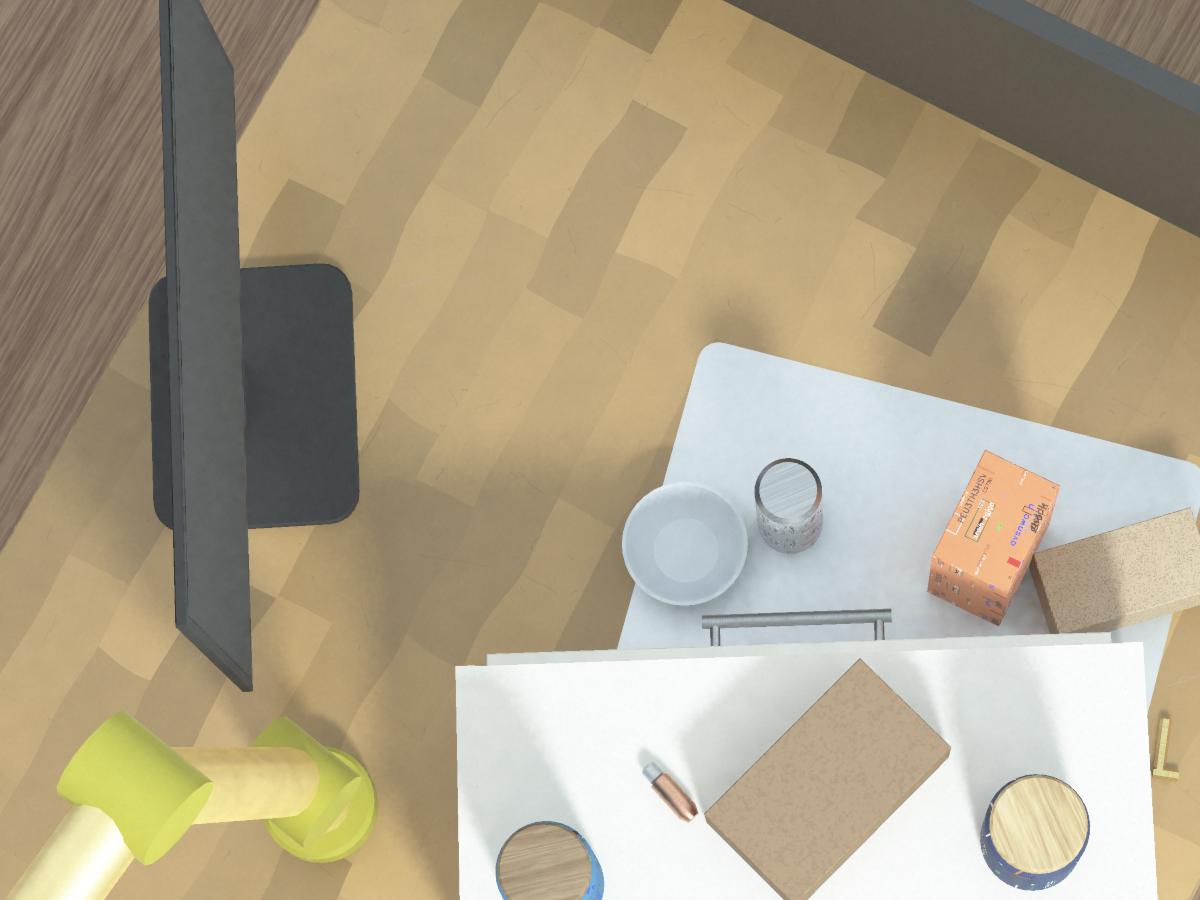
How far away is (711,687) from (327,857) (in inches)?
14.13

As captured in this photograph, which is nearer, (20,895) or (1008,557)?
(20,895)

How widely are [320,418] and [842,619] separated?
47.1 cm

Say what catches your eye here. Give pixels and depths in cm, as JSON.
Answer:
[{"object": "jar", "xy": [1034, 832], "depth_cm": 277.3}, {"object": "bowl", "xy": [684, 543], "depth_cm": 311.8}]

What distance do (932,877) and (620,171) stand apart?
2.212 ft

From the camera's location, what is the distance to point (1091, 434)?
10.239 feet

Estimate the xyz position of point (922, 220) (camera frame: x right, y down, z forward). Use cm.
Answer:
(26.7, -19.0, 316.7)

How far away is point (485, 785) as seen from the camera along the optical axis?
2921mm

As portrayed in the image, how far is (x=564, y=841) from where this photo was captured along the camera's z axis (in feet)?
9.130

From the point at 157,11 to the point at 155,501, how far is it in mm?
1202

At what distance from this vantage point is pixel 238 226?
10.201 ft

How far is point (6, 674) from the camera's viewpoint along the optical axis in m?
3.134

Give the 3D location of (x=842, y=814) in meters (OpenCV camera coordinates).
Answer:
(0.180, 0.270, 2.838)

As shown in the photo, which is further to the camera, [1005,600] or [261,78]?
[261,78]

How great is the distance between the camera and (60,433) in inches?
162.49

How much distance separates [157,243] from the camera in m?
4.165

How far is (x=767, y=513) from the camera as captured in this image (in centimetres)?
298.8
